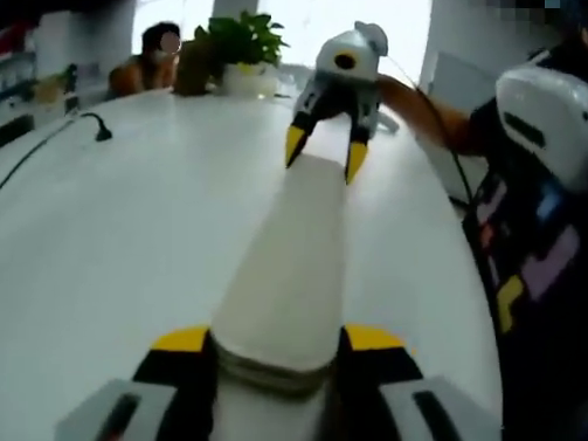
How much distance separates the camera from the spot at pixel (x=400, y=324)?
140 millimetres
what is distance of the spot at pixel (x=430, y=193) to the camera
329 millimetres
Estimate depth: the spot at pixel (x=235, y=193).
242 millimetres
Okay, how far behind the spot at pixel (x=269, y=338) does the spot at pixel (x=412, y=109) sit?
268 millimetres
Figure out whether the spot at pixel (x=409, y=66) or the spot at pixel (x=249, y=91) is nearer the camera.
The spot at pixel (x=249, y=91)
